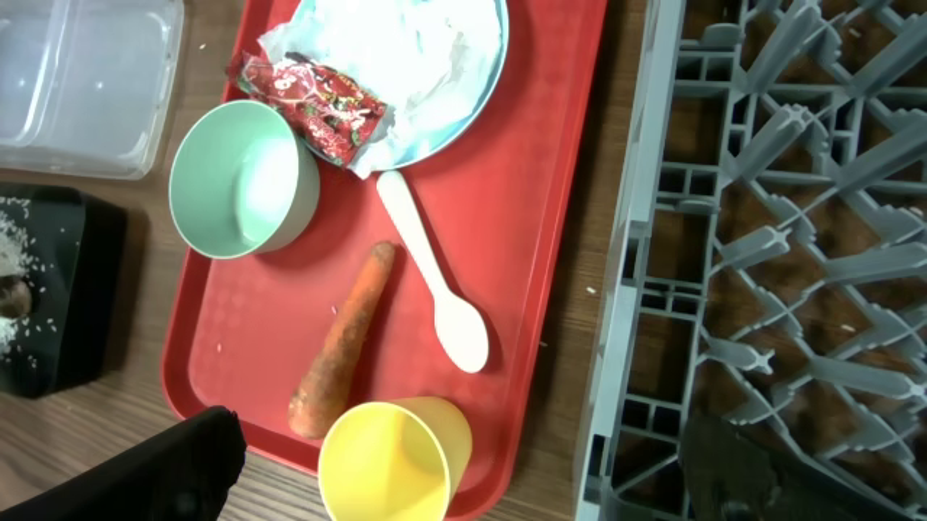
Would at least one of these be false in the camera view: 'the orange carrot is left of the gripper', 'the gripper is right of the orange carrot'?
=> no
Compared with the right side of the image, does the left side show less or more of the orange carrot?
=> more
